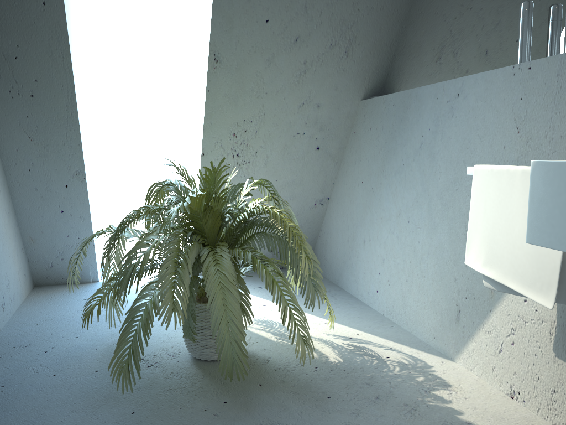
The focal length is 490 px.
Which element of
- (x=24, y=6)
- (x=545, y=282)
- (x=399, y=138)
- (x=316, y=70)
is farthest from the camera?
(x=316, y=70)

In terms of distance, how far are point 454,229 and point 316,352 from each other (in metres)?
0.83

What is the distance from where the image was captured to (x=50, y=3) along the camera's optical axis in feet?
7.20

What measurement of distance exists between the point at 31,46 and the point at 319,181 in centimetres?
185

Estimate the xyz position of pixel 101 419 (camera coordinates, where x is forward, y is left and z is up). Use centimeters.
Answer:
(170, 63, -71)

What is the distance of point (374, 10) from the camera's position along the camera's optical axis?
2578 mm

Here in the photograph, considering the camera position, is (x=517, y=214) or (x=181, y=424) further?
(x=181, y=424)

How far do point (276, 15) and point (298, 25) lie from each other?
0.45ft

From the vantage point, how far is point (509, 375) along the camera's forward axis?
1842 millimetres

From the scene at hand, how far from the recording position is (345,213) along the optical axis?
3.24 m

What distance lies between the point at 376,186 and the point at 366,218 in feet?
0.76

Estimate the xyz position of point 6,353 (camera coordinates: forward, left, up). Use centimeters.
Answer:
(226, 127, -65)

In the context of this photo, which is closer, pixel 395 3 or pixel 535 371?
pixel 535 371

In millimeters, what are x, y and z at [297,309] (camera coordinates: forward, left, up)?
(1879, -56, -372)

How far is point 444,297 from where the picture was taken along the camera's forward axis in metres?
2.22

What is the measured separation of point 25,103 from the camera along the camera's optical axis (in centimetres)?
248

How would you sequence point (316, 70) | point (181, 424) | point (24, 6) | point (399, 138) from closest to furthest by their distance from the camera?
point (181, 424) < point (24, 6) < point (399, 138) < point (316, 70)

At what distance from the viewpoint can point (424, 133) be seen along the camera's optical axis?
91.4 inches

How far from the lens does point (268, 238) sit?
203 cm

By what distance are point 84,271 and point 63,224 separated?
47 centimetres

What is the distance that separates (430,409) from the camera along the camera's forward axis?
1759mm

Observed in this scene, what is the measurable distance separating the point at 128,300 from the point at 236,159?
1113 millimetres
